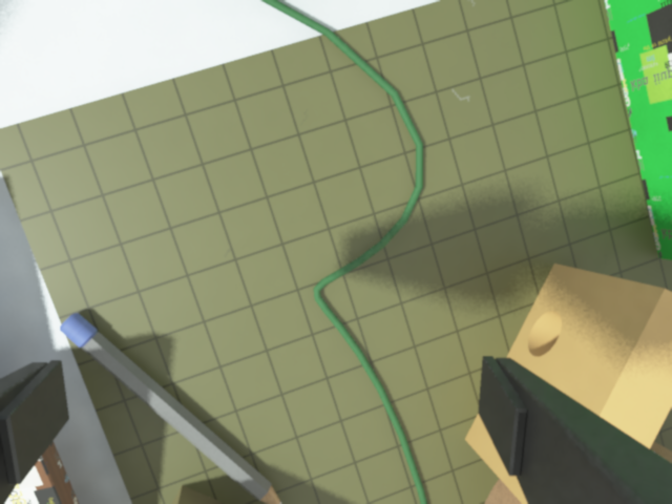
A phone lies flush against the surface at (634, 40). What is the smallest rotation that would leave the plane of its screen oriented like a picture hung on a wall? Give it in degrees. 0
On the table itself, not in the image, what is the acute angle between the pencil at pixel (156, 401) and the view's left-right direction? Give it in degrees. 45
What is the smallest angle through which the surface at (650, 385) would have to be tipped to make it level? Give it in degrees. 0
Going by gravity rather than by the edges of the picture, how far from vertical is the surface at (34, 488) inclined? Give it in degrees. 70
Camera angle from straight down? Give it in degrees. 10
